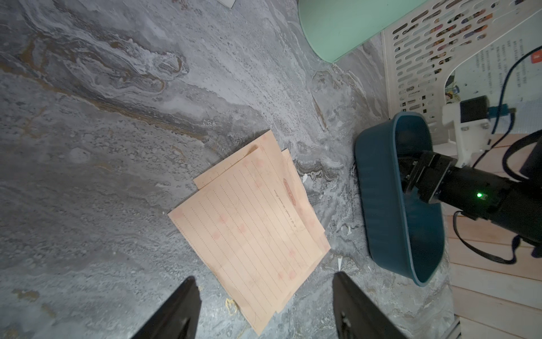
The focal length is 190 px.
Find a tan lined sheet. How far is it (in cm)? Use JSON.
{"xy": [238, 221], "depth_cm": 18.8}
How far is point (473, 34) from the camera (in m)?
0.304
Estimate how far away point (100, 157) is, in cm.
13.5
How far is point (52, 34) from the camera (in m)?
0.127
